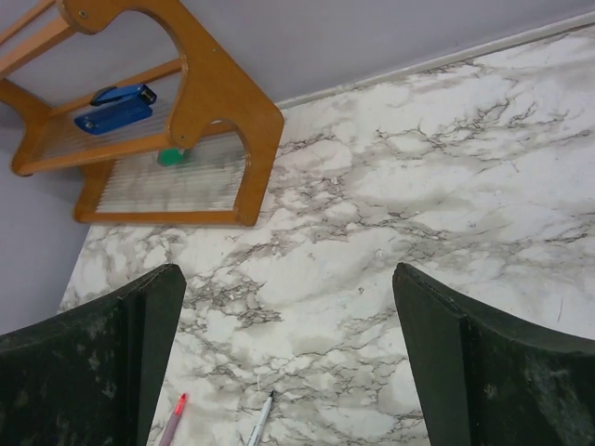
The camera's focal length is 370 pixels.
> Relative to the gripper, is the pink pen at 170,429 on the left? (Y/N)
Y.
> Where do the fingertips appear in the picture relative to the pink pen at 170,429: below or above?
Above.
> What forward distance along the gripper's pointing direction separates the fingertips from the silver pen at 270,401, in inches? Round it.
1 inch.
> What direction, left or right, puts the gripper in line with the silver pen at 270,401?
Left.
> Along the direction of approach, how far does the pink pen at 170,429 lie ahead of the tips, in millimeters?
17 millimeters.
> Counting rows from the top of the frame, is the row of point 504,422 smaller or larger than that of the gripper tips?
Larger.
